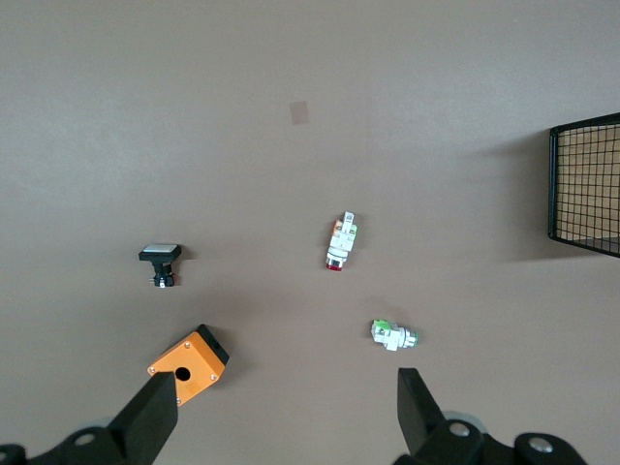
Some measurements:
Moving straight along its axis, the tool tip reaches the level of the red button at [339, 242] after 36.0 cm.
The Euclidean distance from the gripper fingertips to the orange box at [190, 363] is 40.7 cm.
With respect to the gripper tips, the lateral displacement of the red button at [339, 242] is 4.6 cm right.
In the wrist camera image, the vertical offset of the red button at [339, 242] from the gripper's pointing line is 2.3 cm up.
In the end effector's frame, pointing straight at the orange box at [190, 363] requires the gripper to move down.
